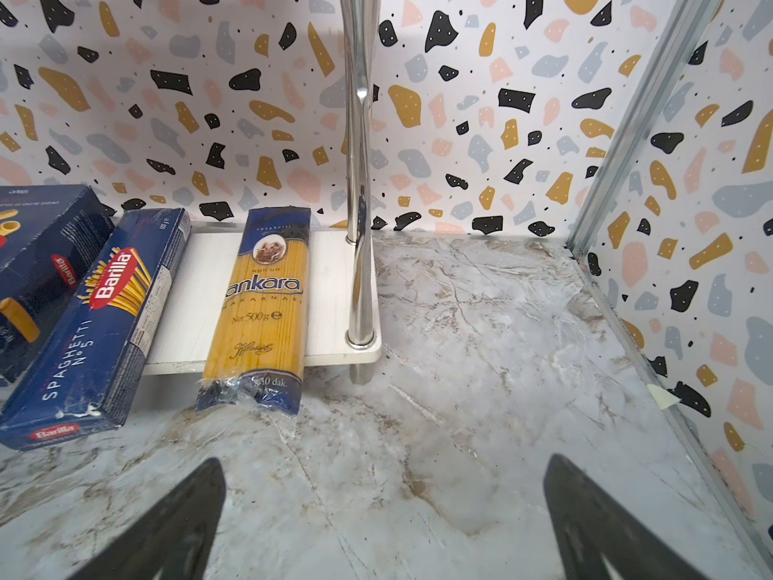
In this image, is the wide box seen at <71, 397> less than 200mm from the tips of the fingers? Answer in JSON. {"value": false}
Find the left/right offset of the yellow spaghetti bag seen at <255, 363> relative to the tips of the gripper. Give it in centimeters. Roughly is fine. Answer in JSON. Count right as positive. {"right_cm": -11}
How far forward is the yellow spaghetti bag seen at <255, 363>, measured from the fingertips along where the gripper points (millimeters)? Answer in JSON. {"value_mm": 148}
